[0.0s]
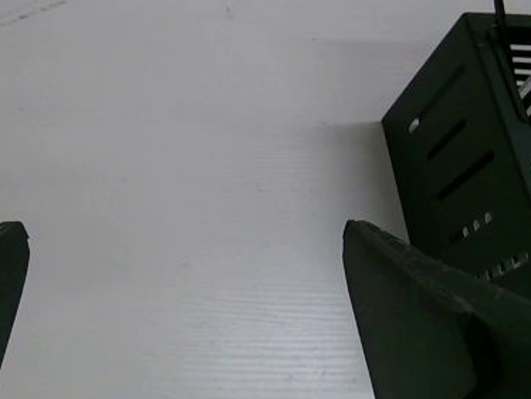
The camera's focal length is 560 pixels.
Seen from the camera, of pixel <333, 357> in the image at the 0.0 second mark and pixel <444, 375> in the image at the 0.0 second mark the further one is pixel <333, 357> in the image at the 0.0 second mark.
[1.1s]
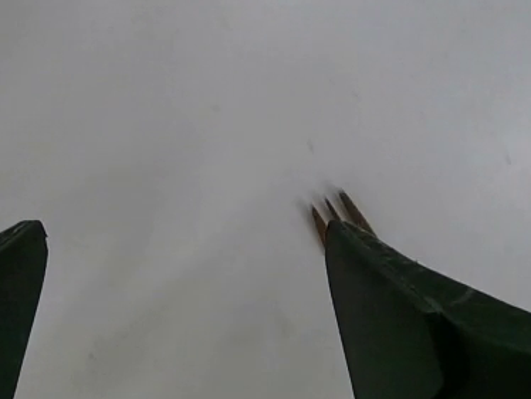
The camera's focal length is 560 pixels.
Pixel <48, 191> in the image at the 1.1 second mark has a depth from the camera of 253 millimeters.
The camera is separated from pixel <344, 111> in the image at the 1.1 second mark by 242 millimeters.
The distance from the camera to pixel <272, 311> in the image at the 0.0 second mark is 383 millimeters.
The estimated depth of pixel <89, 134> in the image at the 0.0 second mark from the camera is 404 millimeters.
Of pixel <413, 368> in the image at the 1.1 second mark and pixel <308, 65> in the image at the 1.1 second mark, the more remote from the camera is pixel <308, 65> in the image at the 1.1 second mark.
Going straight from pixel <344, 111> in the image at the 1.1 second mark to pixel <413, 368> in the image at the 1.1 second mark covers 164 millimeters.
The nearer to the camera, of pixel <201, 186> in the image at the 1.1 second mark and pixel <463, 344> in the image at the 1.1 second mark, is pixel <463, 344> in the image at the 1.1 second mark.
